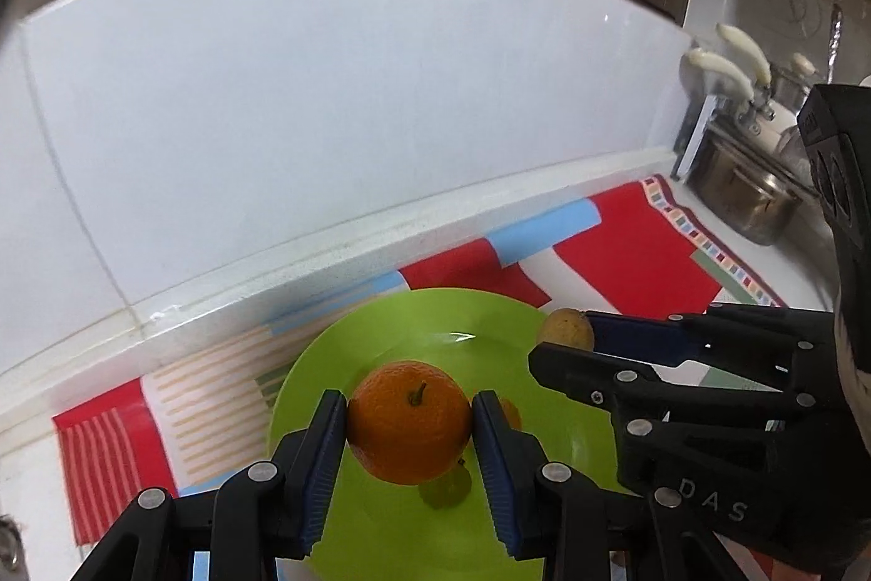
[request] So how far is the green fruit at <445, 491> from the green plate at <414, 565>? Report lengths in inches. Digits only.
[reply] 1.7
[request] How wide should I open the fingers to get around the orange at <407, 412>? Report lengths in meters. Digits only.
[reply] 0.036
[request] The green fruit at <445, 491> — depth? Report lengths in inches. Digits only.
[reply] 7.0
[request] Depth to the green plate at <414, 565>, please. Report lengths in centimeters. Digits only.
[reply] 15.9
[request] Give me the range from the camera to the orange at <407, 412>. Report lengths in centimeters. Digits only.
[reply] 10.2
